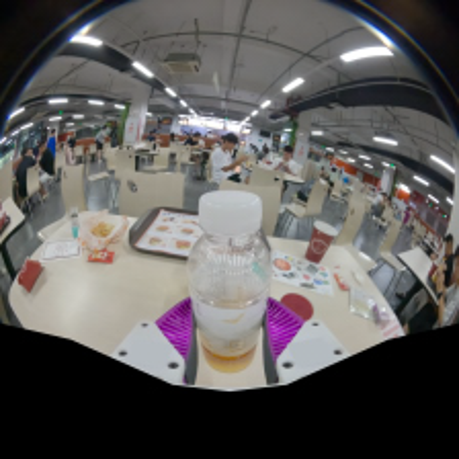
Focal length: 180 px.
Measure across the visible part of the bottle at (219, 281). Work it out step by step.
Physical size: about 4.7 cm
Edge pixels: (189, 281), (269, 281)
Apparent size = 269 - 189 = 80 px
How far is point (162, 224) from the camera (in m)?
0.596
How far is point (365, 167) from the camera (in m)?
5.932
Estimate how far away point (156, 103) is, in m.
5.807
